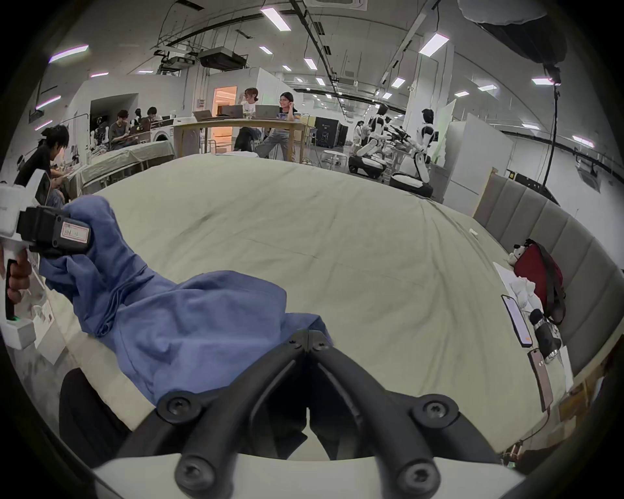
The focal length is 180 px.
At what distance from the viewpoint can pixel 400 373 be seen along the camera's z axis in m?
0.170

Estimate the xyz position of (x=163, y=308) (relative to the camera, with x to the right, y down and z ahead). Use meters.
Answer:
(-0.153, 0.061, 0.145)

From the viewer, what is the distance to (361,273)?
30.7 centimetres

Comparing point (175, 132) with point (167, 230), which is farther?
point (175, 132)

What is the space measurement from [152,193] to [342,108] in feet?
29.090

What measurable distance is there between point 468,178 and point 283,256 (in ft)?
10.922

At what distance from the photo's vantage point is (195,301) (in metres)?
0.159

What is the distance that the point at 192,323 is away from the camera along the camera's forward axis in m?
0.145

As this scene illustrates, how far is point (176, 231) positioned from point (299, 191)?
39.5 cm

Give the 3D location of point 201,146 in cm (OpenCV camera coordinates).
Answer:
(-175.5, -164.1, 230.8)

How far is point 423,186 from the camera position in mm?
2396

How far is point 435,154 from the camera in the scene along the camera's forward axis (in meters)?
2.569

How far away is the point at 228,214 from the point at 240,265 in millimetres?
182

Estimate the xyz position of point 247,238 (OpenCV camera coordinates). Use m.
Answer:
(-0.122, -0.022, 0.334)

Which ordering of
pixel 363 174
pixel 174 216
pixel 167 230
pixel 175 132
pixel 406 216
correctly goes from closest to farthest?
1. pixel 167 230
2. pixel 174 216
3. pixel 406 216
4. pixel 175 132
5. pixel 363 174

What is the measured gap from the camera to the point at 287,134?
2286mm

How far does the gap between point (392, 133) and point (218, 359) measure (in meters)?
3.474

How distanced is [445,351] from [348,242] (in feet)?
0.890

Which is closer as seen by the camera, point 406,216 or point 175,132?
point 406,216

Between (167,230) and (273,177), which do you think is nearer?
(167,230)

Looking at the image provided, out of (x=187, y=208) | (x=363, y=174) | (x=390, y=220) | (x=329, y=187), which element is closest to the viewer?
(x=187, y=208)

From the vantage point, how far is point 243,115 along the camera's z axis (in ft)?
5.838

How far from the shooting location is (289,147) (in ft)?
5.526
